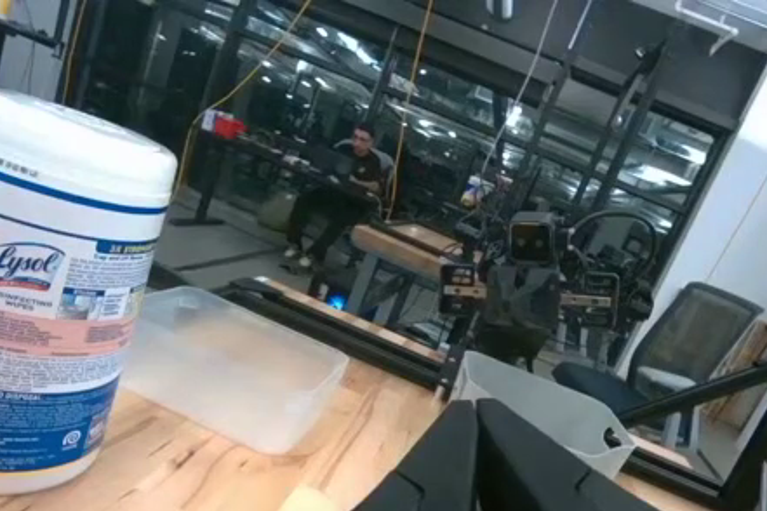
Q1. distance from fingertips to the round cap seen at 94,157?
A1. The round cap seen at 94,157 is 0.26 m away.

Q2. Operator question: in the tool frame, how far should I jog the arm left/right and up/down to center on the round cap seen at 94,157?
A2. It's 0.18 m to the left and 0.04 m up in the gripper's frame.

